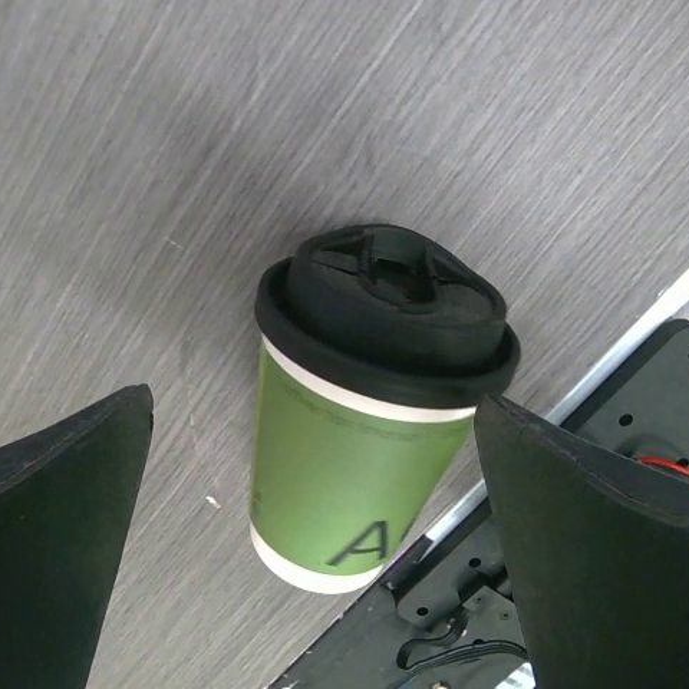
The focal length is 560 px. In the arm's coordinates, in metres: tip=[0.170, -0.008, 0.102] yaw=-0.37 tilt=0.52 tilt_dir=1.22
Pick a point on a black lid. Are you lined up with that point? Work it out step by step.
Black lid: at (372, 307)
Spot straight below the gripper: (312, 392)
Gap right in the image ≈ 0.016 m
Gap up in the image ≈ 0.025 m
Image right, in the arm's axes = (cos(yaw), sin(yaw)) = (cos(-0.37), sin(-0.37)) = (0.932, -0.362)
Image up, in the arm's axes = (-sin(yaw), cos(yaw)) = (0.362, 0.932)
Move = gap right × image right + gap up × image up = 0.016 × (0.932, -0.362) + 0.025 × (0.362, 0.932) = (0.024, 0.018) m
Goal = tip + move = (0.170, -0.008) + (0.024, 0.018) = (0.194, 0.010) m
Distance to move = √(0.024² + 0.018²) = 0.030 m
Lined up (within 0.02 m)? 0.030 ≥ 0.02, so no
